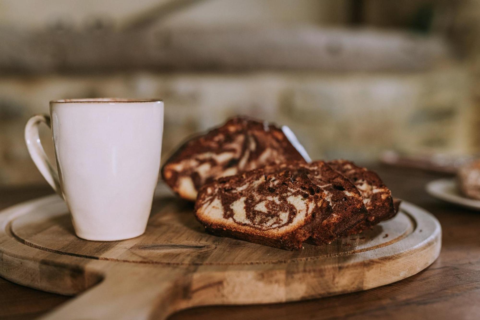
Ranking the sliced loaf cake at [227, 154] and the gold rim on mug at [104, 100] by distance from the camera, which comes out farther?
That's the sliced loaf cake.
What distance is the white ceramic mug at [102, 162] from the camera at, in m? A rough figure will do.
Approximately 0.44 metres.
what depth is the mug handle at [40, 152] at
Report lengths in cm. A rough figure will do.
It's 48 centimetres away.
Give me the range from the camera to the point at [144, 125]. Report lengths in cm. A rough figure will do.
45 centimetres, roughly.
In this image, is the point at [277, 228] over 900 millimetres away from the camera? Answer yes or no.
no
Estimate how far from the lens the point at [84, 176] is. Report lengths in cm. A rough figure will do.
Looks like 44 centimetres.
